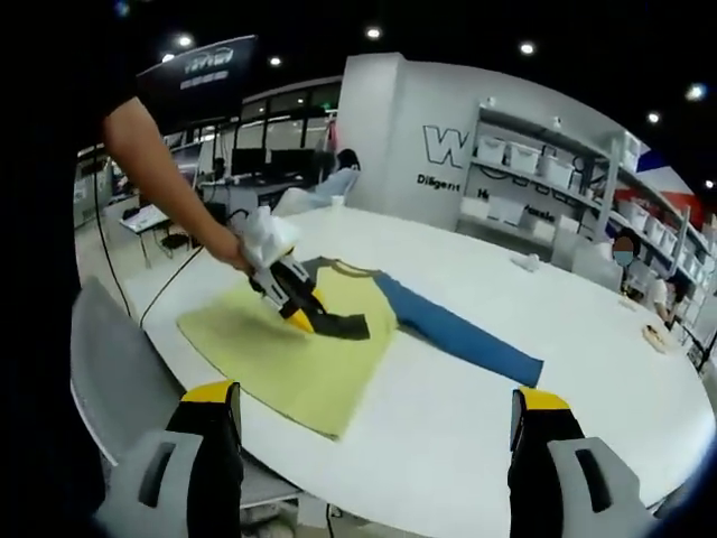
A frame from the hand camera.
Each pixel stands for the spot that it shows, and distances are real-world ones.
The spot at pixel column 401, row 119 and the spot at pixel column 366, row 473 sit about 308 centimeters from each other.
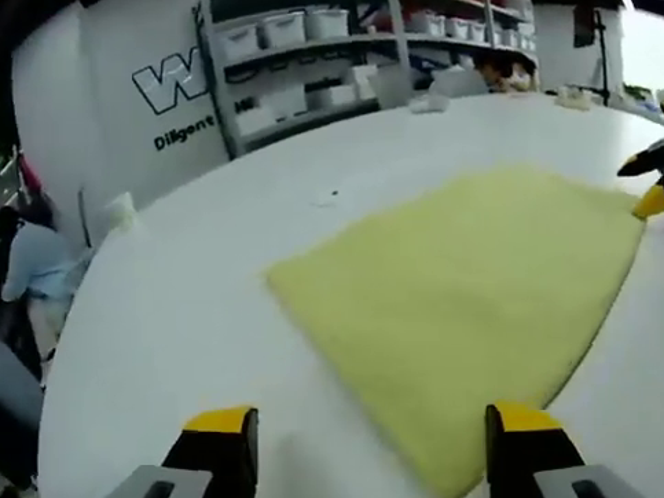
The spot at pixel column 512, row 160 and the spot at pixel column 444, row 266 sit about 29 centimeters from each other.
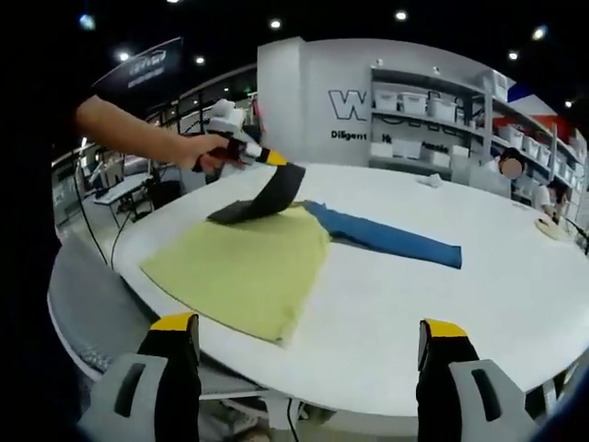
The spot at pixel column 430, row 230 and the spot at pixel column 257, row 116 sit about 278 centimeters from each other.
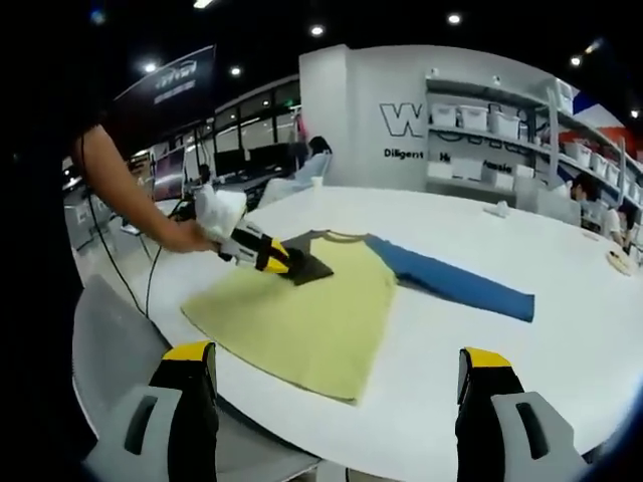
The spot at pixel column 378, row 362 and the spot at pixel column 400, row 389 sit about 5 centimeters from each other.
